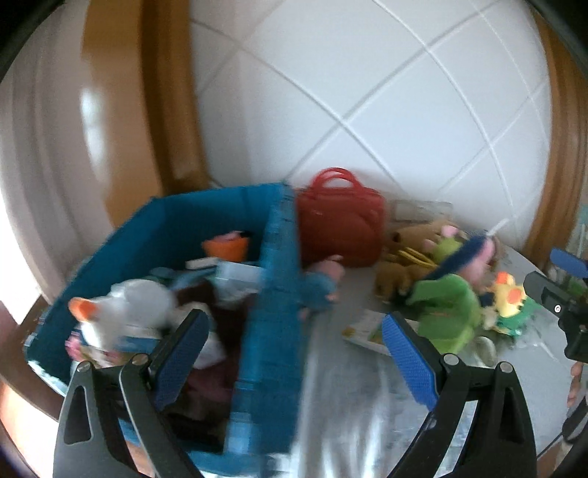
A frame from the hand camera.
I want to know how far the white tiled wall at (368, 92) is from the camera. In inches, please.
20.7 inches
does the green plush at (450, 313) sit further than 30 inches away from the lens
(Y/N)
N
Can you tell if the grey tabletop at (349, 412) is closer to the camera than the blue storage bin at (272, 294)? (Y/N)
N
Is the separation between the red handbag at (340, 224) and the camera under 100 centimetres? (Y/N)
Y
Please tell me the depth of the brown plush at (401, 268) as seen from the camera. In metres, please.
0.528 metres
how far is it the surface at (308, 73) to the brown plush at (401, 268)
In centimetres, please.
60.3 centimetres
